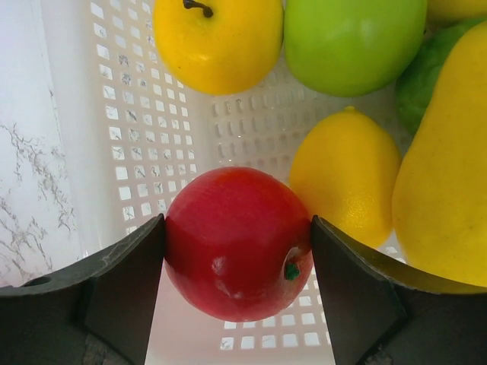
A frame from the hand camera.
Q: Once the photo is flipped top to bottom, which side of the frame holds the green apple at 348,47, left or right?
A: right
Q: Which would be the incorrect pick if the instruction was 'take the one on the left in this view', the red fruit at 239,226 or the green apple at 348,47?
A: the green apple
